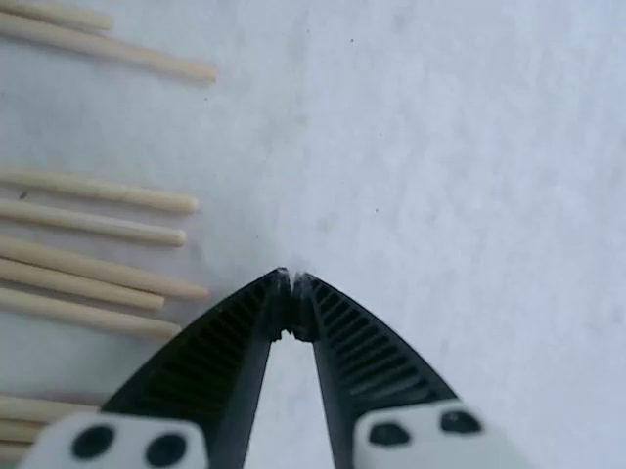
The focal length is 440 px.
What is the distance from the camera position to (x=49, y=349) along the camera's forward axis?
123 mm

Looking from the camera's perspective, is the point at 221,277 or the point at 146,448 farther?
the point at 221,277

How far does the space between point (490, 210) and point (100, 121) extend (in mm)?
132

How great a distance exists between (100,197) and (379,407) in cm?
9.5

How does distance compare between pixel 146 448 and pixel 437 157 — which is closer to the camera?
pixel 146 448

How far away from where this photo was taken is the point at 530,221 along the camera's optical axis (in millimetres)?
163

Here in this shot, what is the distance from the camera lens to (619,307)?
0.169 meters

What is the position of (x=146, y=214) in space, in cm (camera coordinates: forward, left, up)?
(13.0, 4.7, 0.4)

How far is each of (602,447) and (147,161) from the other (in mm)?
188

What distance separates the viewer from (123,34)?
134 millimetres

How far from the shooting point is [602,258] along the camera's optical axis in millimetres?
169

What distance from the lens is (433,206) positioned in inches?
6.07

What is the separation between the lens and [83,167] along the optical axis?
0.417ft

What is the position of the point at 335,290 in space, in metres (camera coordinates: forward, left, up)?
(0.120, -0.007, -0.017)

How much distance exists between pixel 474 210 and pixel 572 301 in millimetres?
51

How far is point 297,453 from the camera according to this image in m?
0.138

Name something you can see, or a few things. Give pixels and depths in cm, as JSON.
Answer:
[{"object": "loose sticks", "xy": [99, 191], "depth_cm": 12.7}]

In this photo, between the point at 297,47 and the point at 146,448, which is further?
the point at 297,47
